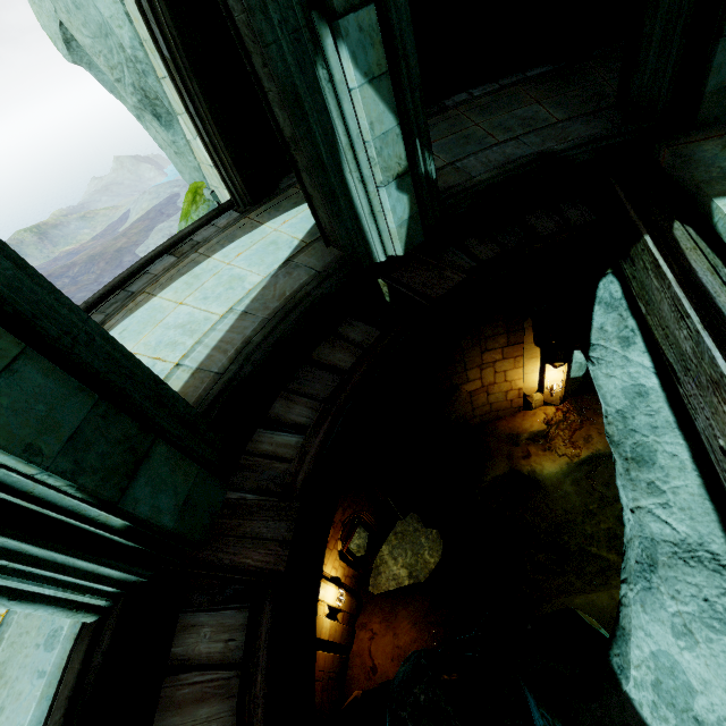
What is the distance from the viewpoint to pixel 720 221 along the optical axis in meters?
2.92

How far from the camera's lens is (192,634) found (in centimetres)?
251

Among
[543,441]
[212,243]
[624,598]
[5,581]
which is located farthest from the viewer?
[543,441]

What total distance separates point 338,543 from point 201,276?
31.1 ft

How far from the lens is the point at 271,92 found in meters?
3.16

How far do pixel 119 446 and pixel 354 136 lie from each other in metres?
2.93

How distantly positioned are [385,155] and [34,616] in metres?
4.27

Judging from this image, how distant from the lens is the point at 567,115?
468 cm

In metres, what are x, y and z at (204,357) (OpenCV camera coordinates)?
(-1.60, -0.05, 3.68)

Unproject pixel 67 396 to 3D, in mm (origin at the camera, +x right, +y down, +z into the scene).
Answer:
(-1367, 155, 1680)

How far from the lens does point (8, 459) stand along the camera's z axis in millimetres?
1489

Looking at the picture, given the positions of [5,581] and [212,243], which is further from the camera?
[212,243]

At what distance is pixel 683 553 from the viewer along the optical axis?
119 inches

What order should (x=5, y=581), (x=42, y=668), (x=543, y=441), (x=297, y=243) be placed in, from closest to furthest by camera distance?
(x=5, y=581) → (x=42, y=668) → (x=297, y=243) → (x=543, y=441)

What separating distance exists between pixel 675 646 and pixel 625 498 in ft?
3.88

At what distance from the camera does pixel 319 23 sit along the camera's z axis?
258 centimetres

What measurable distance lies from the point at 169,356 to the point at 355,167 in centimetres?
270

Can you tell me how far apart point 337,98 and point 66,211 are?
91.0m

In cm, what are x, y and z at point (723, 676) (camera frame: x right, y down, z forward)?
(246, 215, 248)

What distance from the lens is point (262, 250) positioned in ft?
16.1

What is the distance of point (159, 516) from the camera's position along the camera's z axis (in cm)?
208

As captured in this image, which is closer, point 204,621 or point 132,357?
point 132,357

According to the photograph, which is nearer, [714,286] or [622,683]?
[714,286]
